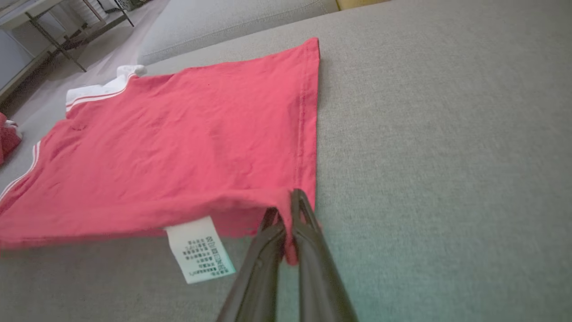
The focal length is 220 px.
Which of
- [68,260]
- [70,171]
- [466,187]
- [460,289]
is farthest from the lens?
[70,171]

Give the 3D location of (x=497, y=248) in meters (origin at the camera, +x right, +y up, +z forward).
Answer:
(0.133, -0.044, 0.132)

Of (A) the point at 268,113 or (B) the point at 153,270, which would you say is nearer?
(B) the point at 153,270

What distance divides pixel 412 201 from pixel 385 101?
0.335 ft

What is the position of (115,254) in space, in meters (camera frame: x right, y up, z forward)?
(-0.158, -0.070, 0.199)

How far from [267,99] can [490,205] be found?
0.21 m

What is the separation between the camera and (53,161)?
28.2 cm

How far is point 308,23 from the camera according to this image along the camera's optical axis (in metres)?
0.34

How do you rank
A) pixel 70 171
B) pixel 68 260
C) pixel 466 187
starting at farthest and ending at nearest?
pixel 70 171, pixel 68 260, pixel 466 187

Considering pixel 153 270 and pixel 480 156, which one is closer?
pixel 480 156

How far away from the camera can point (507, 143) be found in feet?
0.53

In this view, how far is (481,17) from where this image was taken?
0.824 feet

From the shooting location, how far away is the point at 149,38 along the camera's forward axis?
58.8 centimetres

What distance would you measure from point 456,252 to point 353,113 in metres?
0.14

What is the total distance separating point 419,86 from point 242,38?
29.6 cm

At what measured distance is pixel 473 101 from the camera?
186 mm

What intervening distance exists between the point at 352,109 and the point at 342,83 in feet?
0.13

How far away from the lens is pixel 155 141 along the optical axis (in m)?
0.25

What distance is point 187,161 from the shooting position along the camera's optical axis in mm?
217

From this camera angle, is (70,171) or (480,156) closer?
(480,156)

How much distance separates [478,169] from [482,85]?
9.4cm

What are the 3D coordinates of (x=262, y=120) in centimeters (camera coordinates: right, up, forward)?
(-2.4, 5.8, 21.9)

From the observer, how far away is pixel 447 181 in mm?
158
